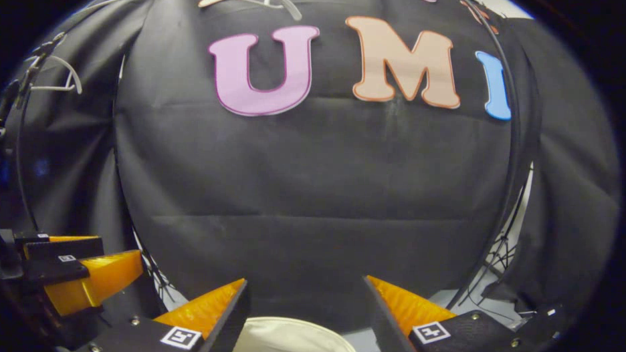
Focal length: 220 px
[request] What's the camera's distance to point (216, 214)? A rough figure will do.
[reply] 55cm
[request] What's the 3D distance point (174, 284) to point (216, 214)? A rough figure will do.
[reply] 39cm
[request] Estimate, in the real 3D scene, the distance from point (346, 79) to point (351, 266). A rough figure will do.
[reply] 62cm
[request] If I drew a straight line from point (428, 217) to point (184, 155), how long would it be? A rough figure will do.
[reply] 76cm
